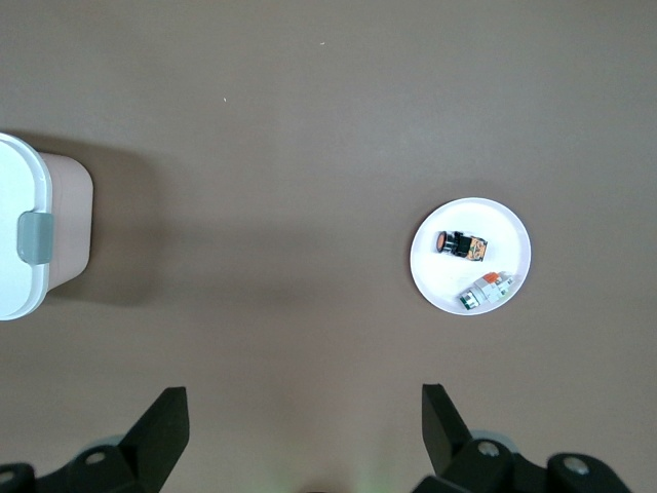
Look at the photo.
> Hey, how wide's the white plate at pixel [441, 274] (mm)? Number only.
183
